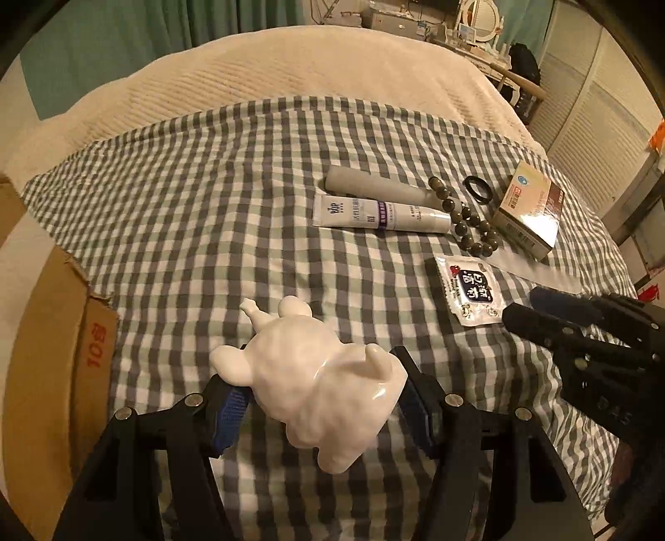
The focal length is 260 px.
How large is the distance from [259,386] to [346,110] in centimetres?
28.7

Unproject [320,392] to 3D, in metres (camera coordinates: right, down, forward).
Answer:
(-0.001, 0.034, 0.076)

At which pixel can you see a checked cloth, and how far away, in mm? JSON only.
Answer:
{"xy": [199, 199], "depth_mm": 193}

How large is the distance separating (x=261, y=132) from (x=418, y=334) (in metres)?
0.241

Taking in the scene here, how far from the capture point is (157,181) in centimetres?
20.7

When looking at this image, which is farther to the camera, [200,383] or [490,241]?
[490,241]

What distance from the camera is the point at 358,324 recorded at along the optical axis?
156 millimetres

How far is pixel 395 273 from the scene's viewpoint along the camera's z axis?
177mm

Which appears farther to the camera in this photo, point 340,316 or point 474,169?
point 474,169

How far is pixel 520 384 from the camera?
133mm

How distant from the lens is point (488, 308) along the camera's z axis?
0.161 m

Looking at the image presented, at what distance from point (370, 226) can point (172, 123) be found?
28.3 centimetres

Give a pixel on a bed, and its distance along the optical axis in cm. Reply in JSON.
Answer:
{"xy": [315, 70], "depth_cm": 25.6}

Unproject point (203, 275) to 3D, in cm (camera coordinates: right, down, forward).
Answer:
(-7.9, -0.7, 15.8)

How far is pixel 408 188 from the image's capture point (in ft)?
0.645

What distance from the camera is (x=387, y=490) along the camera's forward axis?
0.101 meters

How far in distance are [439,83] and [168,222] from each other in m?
0.449

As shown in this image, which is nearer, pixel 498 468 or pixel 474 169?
pixel 498 468

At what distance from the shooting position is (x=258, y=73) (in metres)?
0.249
